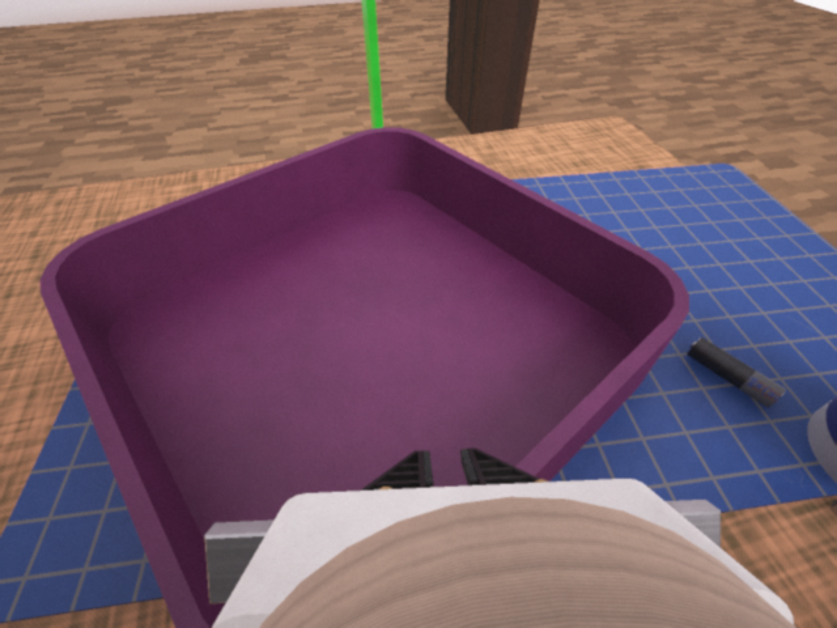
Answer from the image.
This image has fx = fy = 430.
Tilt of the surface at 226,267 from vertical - 88 deg
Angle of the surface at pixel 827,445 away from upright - 0 deg
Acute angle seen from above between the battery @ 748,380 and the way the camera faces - 39 deg
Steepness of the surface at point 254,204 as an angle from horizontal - 90 deg
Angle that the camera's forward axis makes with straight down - 42 deg
